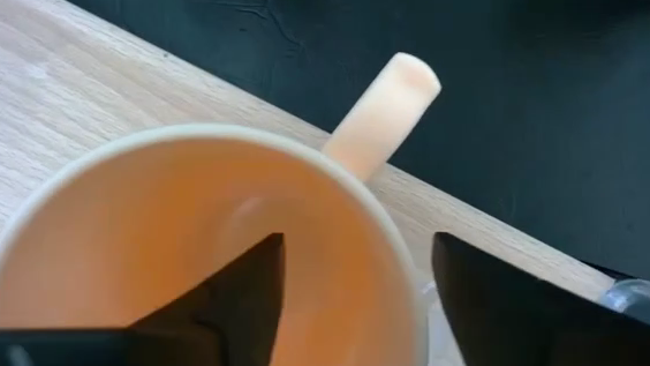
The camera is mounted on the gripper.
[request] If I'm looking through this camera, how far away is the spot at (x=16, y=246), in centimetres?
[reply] Estimated at 8.3 cm.
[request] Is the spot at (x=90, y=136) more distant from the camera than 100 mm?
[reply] Yes.
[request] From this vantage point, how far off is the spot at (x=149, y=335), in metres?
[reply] Close to 0.039 m.
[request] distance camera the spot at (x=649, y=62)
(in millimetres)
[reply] Its depth is about 217 mm.
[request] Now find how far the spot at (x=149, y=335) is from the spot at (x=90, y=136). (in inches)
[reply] approx 5.8 in
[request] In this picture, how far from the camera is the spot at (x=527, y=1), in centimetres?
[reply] Somewhere near 21.2 cm.
